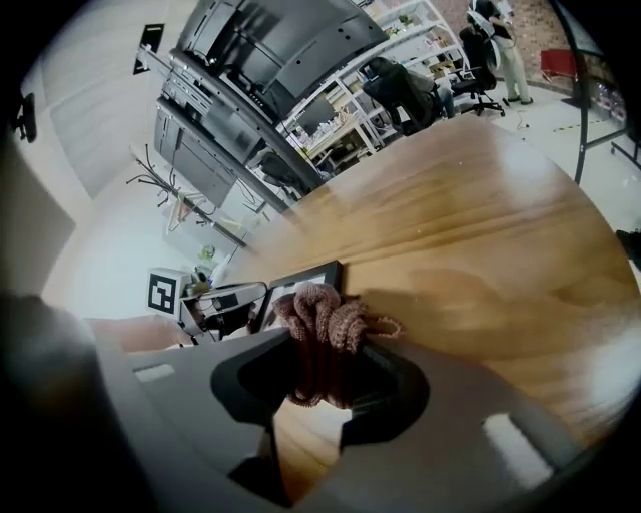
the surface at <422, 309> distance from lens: 100 mm
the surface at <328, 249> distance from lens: 232 mm
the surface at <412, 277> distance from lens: 120 mm
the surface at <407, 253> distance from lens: 136 mm
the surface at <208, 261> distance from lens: 1053 mm
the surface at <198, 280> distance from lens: 216 mm
